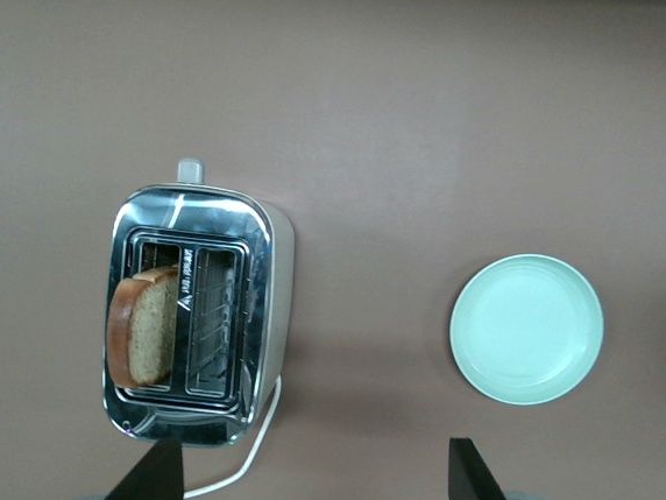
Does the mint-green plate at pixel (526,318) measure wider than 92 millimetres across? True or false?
True.
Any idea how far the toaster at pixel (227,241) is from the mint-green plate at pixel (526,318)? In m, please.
About 0.403 metres.
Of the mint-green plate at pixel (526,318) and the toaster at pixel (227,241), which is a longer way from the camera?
The mint-green plate.
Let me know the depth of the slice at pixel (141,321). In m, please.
About 0.395 metres.
